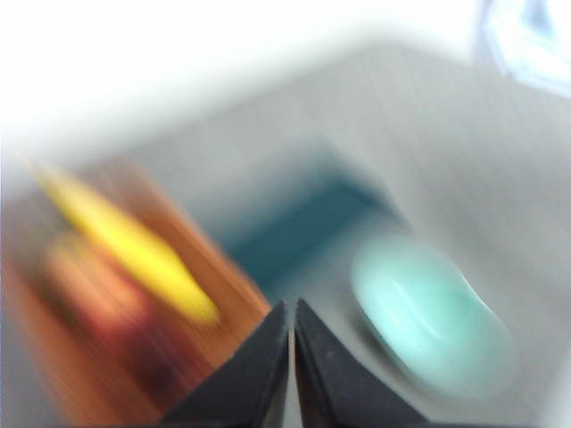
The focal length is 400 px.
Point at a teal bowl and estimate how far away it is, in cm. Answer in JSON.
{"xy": [428, 312], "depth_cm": 45.5}
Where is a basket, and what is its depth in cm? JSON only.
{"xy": [53, 358], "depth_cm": 36.0}
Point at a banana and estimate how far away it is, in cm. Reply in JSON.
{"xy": [135, 251], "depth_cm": 45.1}
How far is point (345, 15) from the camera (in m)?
1.04
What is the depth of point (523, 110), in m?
0.79
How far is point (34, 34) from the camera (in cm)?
62.8
